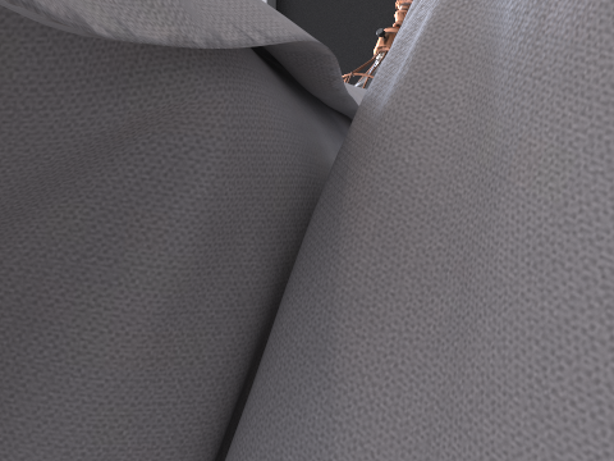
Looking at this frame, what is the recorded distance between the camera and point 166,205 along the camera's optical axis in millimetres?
320

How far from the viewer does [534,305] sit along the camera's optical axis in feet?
0.85

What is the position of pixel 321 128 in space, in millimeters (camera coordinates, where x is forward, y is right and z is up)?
(462, 6, 41)

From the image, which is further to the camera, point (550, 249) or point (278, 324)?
point (278, 324)

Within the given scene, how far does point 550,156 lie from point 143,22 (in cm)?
10

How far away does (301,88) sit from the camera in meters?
0.52

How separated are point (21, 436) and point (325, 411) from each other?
0.29ft

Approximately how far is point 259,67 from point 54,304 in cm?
10

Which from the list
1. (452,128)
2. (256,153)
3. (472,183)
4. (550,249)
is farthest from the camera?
(256,153)

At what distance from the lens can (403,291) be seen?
0.31 meters

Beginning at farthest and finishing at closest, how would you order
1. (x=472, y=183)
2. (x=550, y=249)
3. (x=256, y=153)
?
(x=256, y=153) > (x=472, y=183) > (x=550, y=249)

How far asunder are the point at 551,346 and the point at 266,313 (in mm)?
130

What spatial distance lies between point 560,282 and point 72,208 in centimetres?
14

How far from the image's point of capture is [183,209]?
0.32 metres

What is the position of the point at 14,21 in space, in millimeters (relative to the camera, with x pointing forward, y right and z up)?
(263, -69, 50)

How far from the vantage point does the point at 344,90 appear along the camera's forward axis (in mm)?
435

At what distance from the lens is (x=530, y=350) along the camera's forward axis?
256mm

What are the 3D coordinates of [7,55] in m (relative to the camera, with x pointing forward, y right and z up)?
(0.27, -0.07, 0.04)

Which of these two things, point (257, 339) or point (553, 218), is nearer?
point (553, 218)

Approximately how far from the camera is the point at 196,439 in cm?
35

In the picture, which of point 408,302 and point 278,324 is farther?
point 278,324

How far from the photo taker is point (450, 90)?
0.33 m

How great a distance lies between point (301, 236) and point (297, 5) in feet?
13.1
